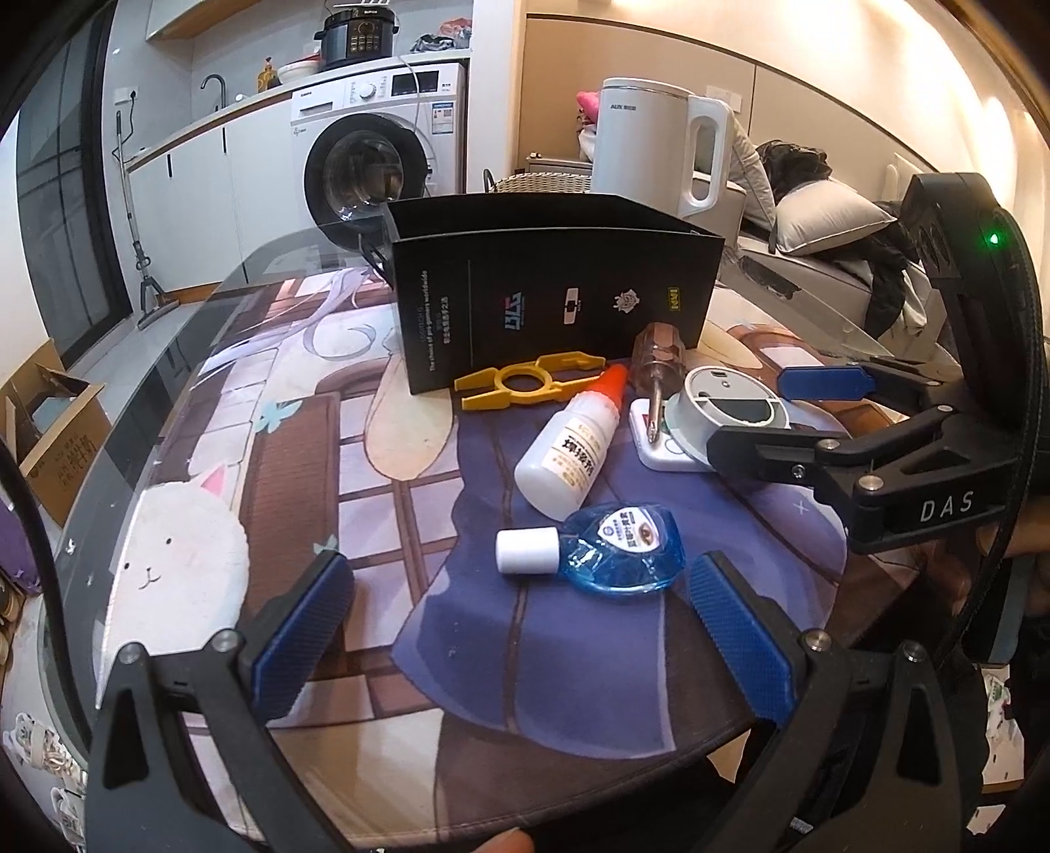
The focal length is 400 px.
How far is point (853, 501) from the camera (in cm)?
7.6
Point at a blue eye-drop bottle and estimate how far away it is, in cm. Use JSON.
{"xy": [614, 549], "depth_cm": 10.9}
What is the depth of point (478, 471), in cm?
15.2
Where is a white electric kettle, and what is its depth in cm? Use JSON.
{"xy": [647, 119], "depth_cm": 36.7}
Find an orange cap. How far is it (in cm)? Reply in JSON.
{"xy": [610, 383], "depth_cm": 16.9}
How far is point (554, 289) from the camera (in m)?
0.176
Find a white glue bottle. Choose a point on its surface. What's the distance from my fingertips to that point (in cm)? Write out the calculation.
Where the fingertips would meet: at (522, 541), depth ~ 13.1 cm
White glue bottle: at (556, 472), depth ~ 12.6 cm
Ahead = object depth - fingertip depth = 12.6 - 13.1 = -0.5 cm
Right of the fingertips ~ 1.1 cm
Down from the fingertips ~ -2.4 cm
Straight-line distance = sqrt(ahead**2 + right**2 + down**2) = sqrt((-0.5)**2 + 1.1**2 + (-2.4)**2) = 2.7 cm
